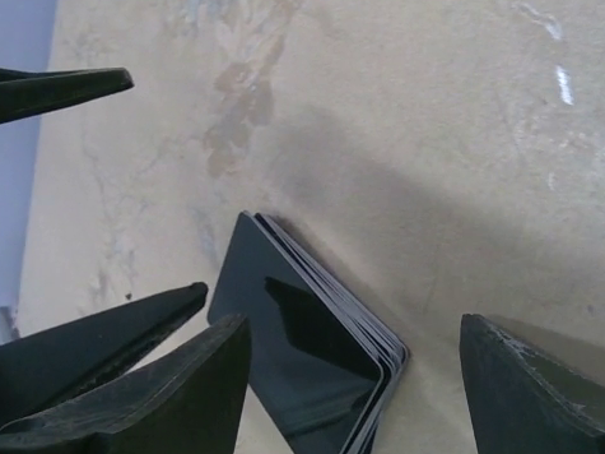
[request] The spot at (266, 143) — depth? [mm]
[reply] 226 millimetres
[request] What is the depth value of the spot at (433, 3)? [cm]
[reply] 15.9 centimetres
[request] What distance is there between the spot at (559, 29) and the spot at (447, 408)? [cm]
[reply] 10.6 centimetres
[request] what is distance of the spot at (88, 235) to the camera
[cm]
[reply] 39.4 centimetres
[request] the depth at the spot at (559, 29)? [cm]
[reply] 12.9 centimetres
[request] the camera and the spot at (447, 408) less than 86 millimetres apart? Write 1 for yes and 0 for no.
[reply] 0
